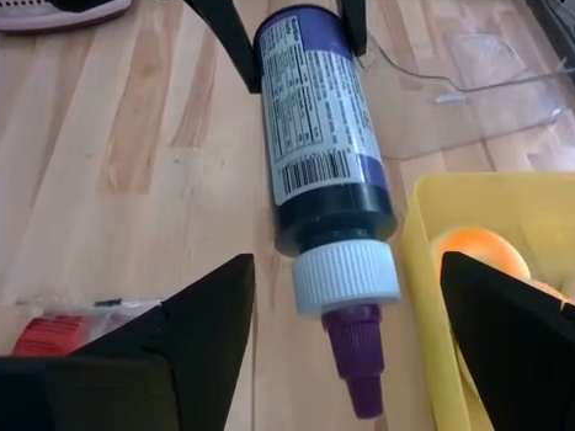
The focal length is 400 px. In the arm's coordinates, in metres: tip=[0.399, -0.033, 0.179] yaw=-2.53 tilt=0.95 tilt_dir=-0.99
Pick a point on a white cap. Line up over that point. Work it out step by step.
White cap: pixel (344, 275)
Going straight down, the gripper lands at: (359, 274)
Offset right in the image: about -0.005 m
Offset up in the image: about -0.007 m
Image right, in the arm's axes = (cos(yaw), sin(yaw)) = (cos(-2.53), sin(-2.53)) = (-0.819, -0.574)
Image up, in the arm's axes = (-sin(yaw), cos(yaw)) = (0.574, -0.819)
Move = offset right * image right + offset up * image up = -0.005 * (-0.819, -0.574) + (-0.007) * (0.574, -0.819) = (0.000, 0.009) m
Target = tip + move = (0.399, -0.033) + (0.000, 0.009) = (0.399, -0.024) m
Distance to move = sqrt(0.000^2 + 0.009^2) = 0.009 m
Lined up before moving (within 0.02 m)? 0.009 < 0.02, so yes
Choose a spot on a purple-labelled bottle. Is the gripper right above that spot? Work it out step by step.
Purple-labelled bottle: pixel (330, 196)
Going straight down, the gripper lands at: (359, 274)
Offset right in the image: about -0.009 m
Offset up in the image: about 0.011 m
Image right, in the arm's axes = (cos(yaw), sin(yaw)) = (cos(-2.53), sin(-2.53)) = (-0.819, -0.574)
Image up, in the arm's axes = (-sin(yaw), cos(yaw)) = (0.574, -0.819)
Move = offset right * image right + offset up * image up = -0.009 * (-0.819, -0.574) + 0.011 * (0.574, -0.819) = (0.014, -0.004) m
Target = tip + move = (0.399, -0.033) + (0.014, -0.004) = (0.413, -0.037) m
Distance to move = sqrt(0.014^2 + (-0.004)^2) = 0.015 m
Lined up (within 0.02 m)? 0.015 < 0.02, so yes
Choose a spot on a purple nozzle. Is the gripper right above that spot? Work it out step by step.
Purple nozzle: pixel (350, 322)
Going straight down, the gripper lands at: (359, 274)
Offset right in the image: about -0.004 m
Offset up in the image: about -0.016 m
Image right, in the arm's axes = (cos(yaw), sin(yaw)) = (cos(-2.53), sin(-2.53)) = (-0.819, -0.574)
Image up, in the arm's axes = (-sin(yaw), cos(yaw)) = (0.574, -0.819)
Move = offset right * image right + offset up * image up = -0.004 * (-0.819, -0.574) + (-0.016) * (0.574, -0.819) = (-0.006, 0.015) m
Target = tip + move = (0.399, -0.033) + (-0.006, 0.015) = (0.393, -0.018) m
Distance to move = sqrt((-0.006)^2 + 0.015^2) = 0.016 m
Lined up (within 0.02 m)? 0.016 < 0.02, so yes
